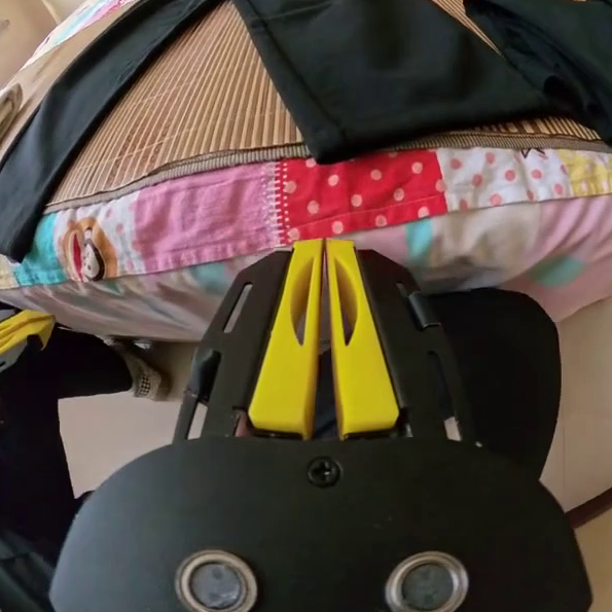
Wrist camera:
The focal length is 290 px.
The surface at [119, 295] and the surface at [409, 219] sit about 26.8cm from each other.
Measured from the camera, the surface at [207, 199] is 18.2cm away.
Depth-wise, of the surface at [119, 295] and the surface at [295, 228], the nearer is the surface at [295, 228].
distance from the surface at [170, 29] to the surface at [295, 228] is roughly 44.9cm
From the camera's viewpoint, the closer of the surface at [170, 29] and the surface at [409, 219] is the surface at [409, 219].
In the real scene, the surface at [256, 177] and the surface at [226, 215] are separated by 3.3cm, point to point.
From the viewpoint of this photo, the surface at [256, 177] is 17.6cm away.
